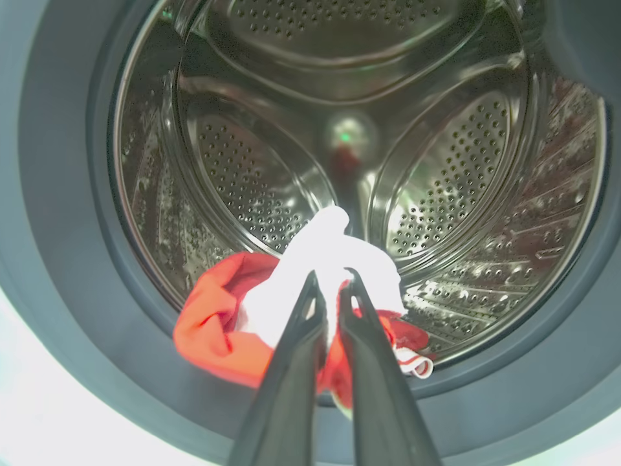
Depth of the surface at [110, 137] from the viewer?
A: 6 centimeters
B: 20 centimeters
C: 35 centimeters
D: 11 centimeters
B
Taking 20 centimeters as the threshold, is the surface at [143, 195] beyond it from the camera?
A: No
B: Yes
B
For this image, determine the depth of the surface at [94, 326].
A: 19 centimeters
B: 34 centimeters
A
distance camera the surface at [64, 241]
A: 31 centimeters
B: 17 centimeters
B
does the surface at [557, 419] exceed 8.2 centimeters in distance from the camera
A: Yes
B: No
A
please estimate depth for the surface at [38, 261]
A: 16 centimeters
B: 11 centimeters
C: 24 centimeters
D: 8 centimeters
A
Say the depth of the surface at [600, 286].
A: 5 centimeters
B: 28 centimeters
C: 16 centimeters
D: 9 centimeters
C
